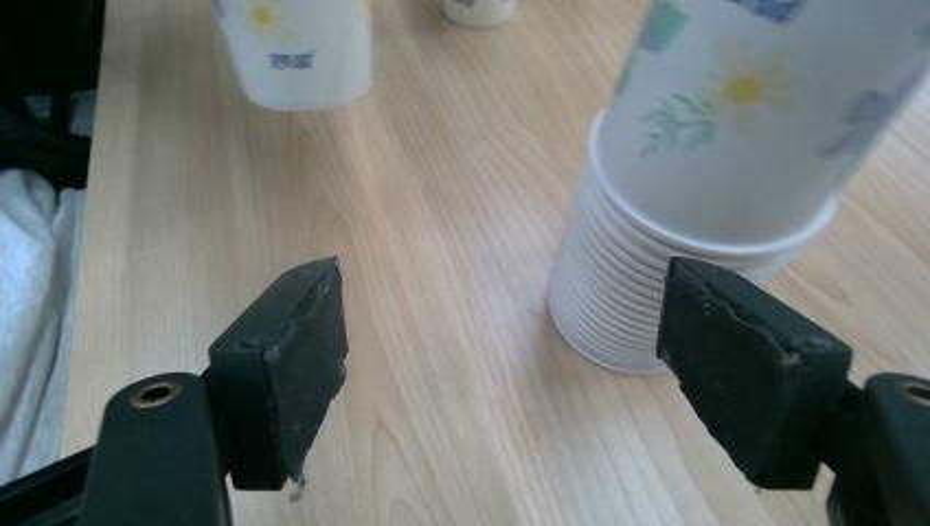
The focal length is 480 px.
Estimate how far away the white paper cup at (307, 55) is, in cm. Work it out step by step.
Actual size ≈ 5.1 cm
Endpoints: (231, 55), (369, 55)
Size in the image = 369 - 231 = 138 px
Distance from the camera = focal length * actual size / size in the image = 480 * 5.1 / 138 = 17.7 cm
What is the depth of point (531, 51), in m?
0.332
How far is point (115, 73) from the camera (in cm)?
32.3
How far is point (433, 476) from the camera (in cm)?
18.6
